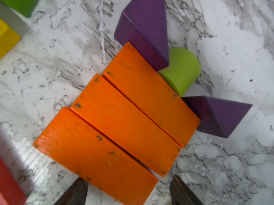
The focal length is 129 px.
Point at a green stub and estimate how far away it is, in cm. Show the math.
Location: (181, 69)
Opposite edges: (167, 83), (192, 53)
Size in the image = sqrt((192 - 167)**2 + (83 - 53)**2) = 39 px
True size ~ 3.2 cm
Distance from the camera = focal length * true size / size in the image = 129 * 3.2 / 39 = 10.6 cm
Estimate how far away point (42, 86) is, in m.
0.089
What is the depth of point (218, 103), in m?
0.100
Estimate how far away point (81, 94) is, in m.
0.083
